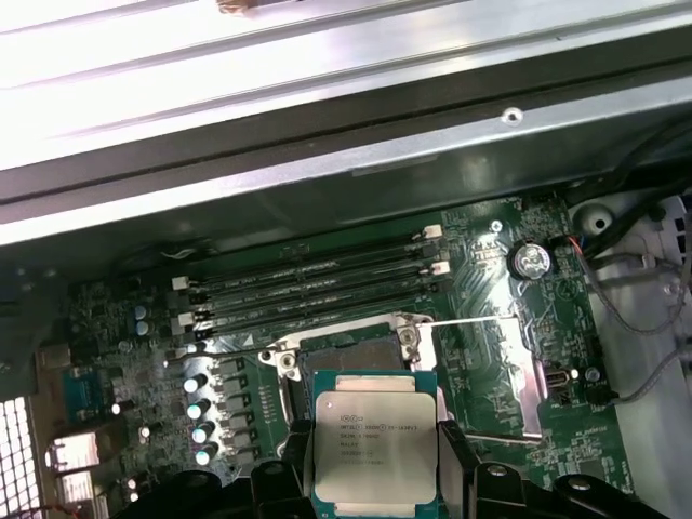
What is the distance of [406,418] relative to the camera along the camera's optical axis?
14.5 cm

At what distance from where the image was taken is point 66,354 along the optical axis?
0.747 feet

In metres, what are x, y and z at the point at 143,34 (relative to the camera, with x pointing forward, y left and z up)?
(0.283, 0.136, 0.155)

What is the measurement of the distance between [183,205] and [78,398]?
0.659 feet

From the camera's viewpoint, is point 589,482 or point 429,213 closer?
point 589,482

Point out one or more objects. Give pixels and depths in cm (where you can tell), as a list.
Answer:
- computer case (323, 162): 10.3 cm
- cpu cover (520, 378)

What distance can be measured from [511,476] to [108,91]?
1.034 feet

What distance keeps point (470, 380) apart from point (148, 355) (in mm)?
189

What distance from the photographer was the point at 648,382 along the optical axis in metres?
0.255

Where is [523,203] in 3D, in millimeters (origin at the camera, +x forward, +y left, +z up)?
(251, -105, 36)

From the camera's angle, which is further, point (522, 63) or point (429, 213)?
point (429, 213)

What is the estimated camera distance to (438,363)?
246 millimetres

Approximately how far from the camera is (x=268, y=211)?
0.186 m

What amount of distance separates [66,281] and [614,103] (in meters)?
0.253

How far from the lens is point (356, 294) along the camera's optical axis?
0.816 feet

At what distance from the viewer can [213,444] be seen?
0.243 metres

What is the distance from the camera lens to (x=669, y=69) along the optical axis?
0.102 m

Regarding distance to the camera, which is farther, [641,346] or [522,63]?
[641,346]
